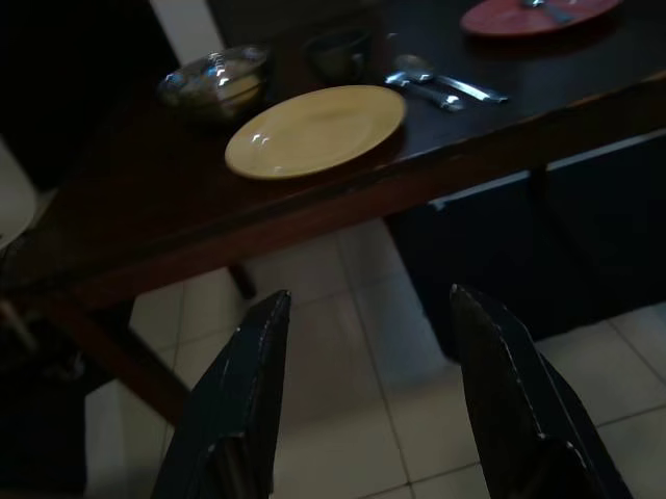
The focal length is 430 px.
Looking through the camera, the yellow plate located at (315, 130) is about 49.3 cm away.
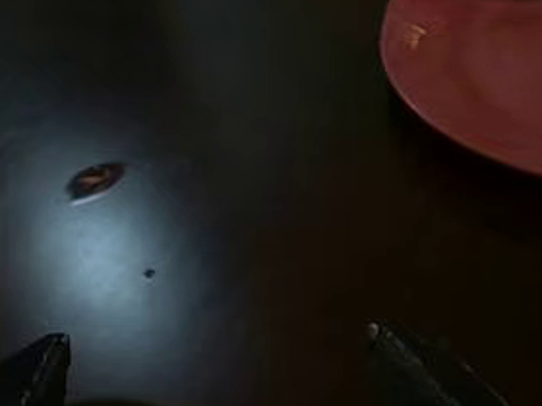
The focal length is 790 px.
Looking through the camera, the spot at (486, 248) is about 29.9 cm away.
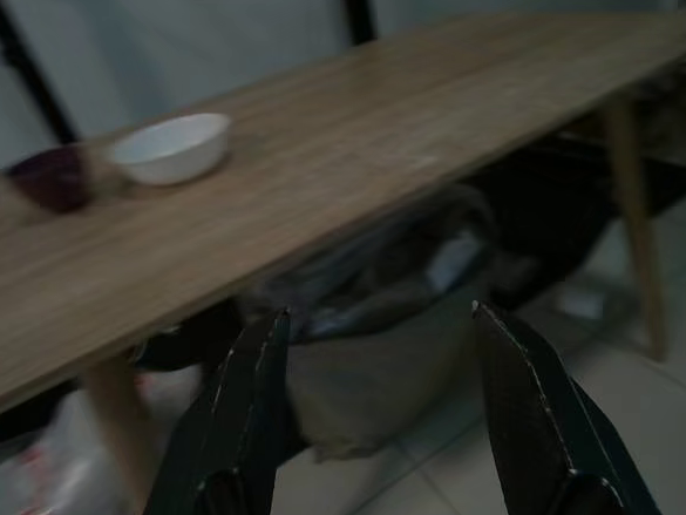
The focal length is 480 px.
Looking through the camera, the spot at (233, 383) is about 7.7 cm away.
